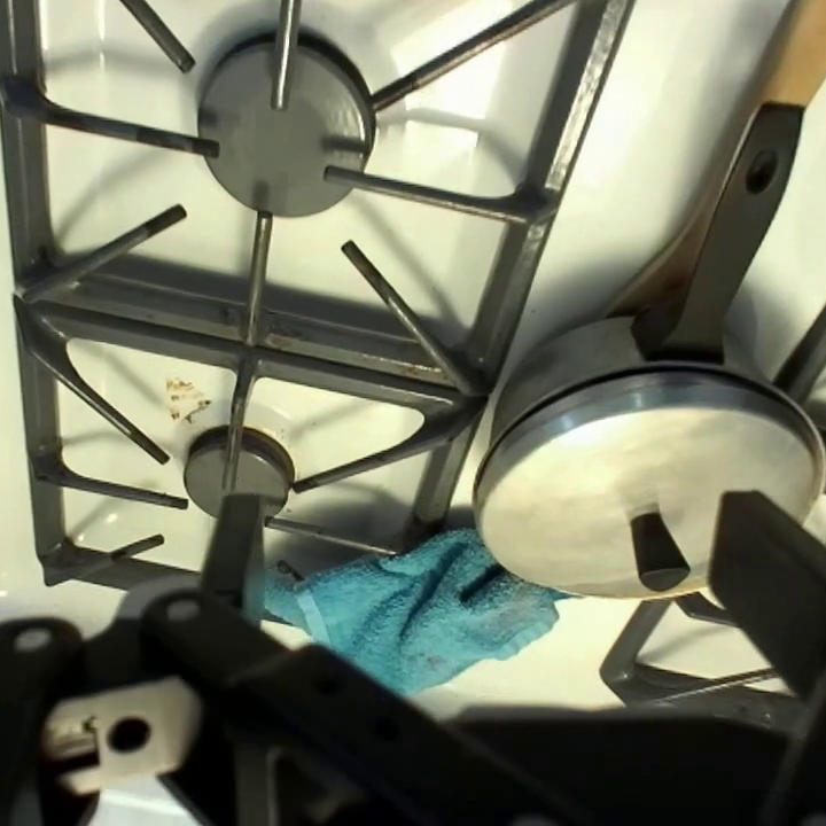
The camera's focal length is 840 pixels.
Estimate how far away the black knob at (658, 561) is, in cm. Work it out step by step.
Real span ≈ 3.5 cm
Edges: (635, 517), (673, 588)
Span in the image = √((673 - 635)² + (588 - 517)²) = 81 px
Depth = focal length × real span / span in the image = 840 × 3.5 / 81 = 36.3 cm
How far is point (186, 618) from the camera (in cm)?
11.2
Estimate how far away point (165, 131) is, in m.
0.367
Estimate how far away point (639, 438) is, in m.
0.351
